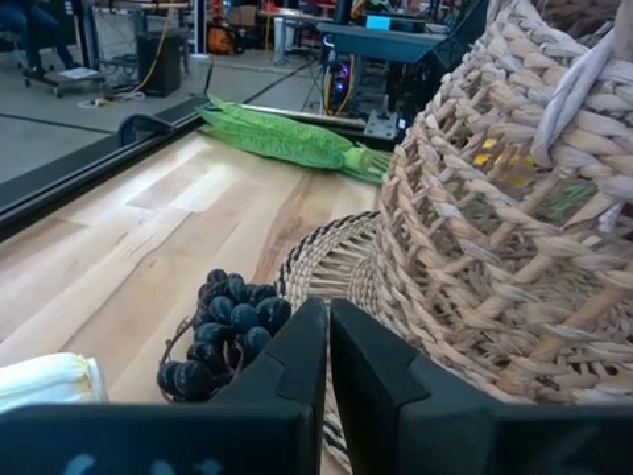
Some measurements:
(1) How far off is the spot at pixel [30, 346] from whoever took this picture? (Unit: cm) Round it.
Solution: From where the picture was taken, the spot at pixel [30, 346] is about 24cm away.
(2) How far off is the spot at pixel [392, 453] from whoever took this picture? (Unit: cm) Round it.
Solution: From where the picture was taken, the spot at pixel [392, 453] is about 6cm away.
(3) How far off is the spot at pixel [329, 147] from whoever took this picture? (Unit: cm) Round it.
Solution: From where the picture was taken, the spot at pixel [329, 147] is about 57cm away.
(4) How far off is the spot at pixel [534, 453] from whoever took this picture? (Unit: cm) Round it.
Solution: From where the picture was taken, the spot at pixel [534, 453] is about 4cm away.
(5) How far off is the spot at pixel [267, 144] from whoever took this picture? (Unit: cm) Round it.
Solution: From where the picture was taken, the spot at pixel [267, 144] is about 60cm away.
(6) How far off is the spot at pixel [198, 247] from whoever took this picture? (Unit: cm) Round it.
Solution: From where the picture was taken, the spot at pixel [198, 247] is about 37cm away.
